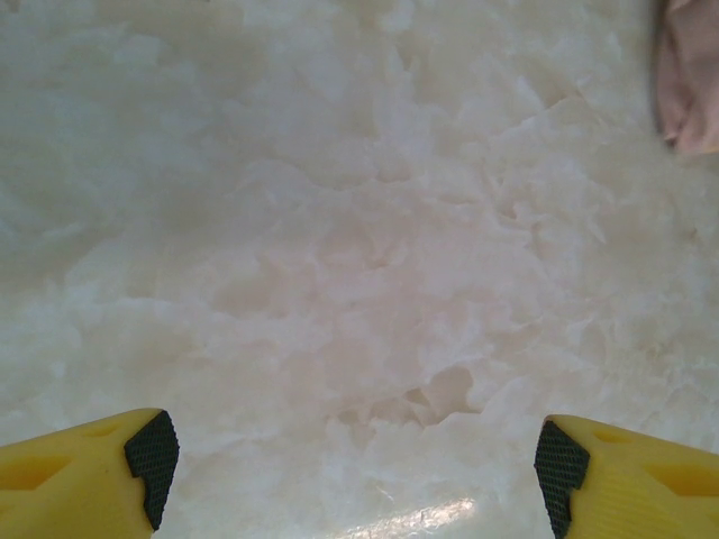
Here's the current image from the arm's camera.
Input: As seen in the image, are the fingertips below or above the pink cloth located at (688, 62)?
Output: Below.
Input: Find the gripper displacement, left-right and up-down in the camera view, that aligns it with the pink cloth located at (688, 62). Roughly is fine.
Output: Right by 237 mm, up by 70 mm.
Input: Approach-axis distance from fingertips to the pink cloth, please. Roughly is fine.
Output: ~280 mm.
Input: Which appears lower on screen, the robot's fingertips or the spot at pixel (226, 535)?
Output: The spot at pixel (226, 535).
